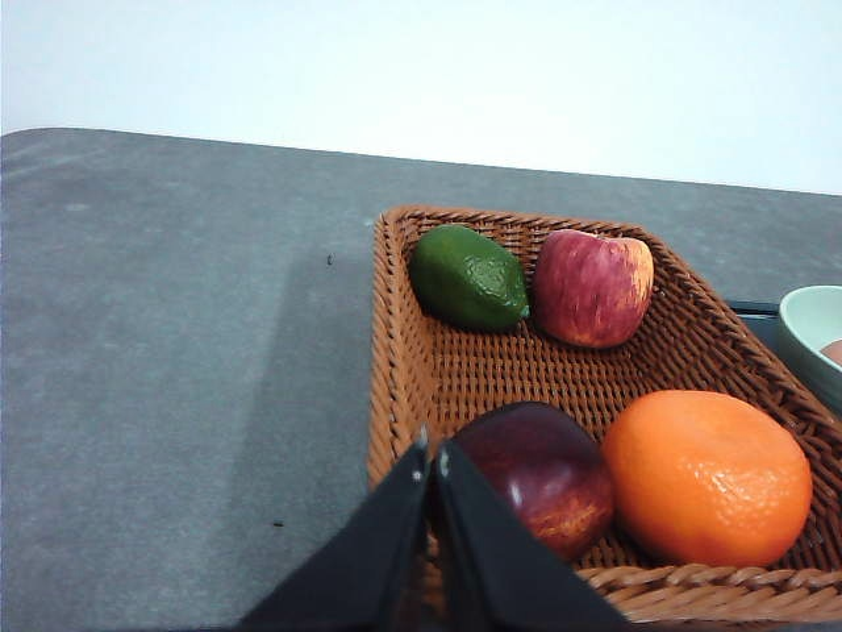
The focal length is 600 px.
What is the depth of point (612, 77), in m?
0.696
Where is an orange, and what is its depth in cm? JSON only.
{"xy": [708, 475], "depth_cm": 21.3}
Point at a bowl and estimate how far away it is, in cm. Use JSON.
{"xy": [812, 324], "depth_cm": 37.8}
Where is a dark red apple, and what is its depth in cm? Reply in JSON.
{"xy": [542, 473], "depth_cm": 20.2}
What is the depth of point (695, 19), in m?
0.669
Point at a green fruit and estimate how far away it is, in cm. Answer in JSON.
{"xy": [467, 277], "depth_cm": 35.2}
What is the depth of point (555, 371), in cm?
35.3
